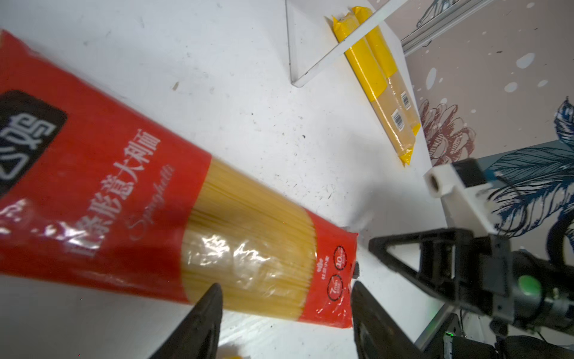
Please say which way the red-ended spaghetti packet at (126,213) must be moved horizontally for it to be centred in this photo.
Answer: Right.
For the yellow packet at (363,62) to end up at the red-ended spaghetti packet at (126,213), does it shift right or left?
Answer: Left.
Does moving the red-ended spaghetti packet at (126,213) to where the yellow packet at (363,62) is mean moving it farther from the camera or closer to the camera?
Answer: Farther.
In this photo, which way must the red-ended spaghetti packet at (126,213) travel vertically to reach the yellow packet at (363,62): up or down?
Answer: Up.
